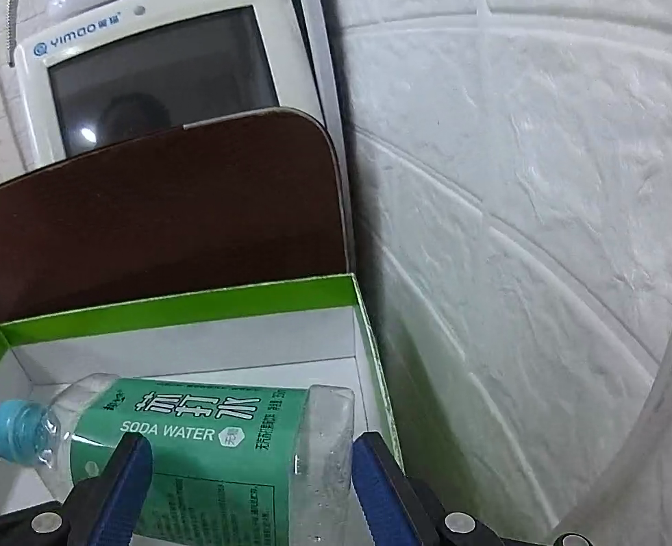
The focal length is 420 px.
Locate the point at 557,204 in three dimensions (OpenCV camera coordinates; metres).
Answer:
(0.069, -0.023, 0.117)

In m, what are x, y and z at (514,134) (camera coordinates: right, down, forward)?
(0.062, -0.048, 0.130)

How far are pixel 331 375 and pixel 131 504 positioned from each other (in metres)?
0.206

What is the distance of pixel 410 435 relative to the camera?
0.300 meters

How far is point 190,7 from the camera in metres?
0.255

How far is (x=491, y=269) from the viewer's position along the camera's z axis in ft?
0.543

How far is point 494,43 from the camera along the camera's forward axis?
123 millimetres

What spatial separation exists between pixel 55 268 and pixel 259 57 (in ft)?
0.702

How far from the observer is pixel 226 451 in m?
0.114

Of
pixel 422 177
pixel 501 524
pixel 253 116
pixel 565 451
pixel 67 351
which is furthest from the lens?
pixel 67 351

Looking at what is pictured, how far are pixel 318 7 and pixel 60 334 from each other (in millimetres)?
301

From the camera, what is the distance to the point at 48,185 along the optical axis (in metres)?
0.229

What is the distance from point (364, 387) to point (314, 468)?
14.4 cm

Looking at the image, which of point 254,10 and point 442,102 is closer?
point 442,102

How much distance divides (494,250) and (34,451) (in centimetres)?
20.2

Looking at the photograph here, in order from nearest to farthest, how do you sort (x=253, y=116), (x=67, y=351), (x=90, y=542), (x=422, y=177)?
(x=90, y=542) → (x=422, y=177) → (x=253, y=116) → (x=67, y=351)

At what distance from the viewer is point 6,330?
0.823 feet

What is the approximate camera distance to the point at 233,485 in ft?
0.362

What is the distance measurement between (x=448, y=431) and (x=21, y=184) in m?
0.316

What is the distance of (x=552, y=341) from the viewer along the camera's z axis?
12.9 centimetres

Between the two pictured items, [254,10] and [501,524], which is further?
[254,10]

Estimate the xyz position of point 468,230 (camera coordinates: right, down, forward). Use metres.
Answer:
(0.058, -0.019, 0.178)

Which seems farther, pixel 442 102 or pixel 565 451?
pixel 442 102
